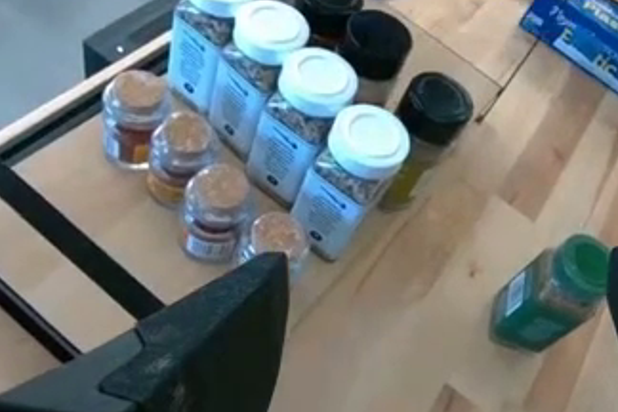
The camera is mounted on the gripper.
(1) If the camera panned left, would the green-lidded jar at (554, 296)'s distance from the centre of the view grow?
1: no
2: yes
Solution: 2
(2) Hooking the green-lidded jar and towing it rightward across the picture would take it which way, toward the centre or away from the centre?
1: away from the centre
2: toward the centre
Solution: 1
